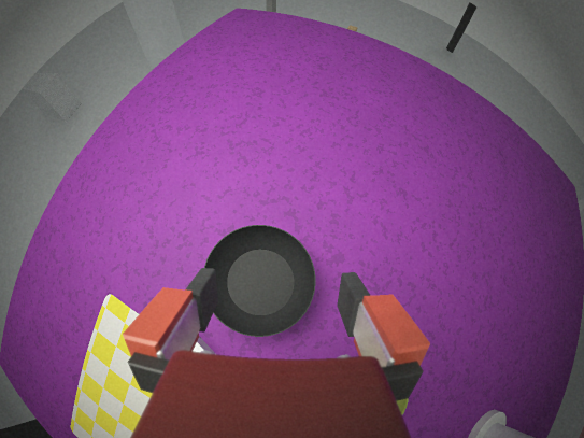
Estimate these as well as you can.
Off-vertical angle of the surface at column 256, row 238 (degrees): 35
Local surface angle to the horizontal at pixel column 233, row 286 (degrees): 1
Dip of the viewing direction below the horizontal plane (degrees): 70
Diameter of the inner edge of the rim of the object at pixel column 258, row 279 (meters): 0.12
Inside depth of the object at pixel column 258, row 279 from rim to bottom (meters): 0.03
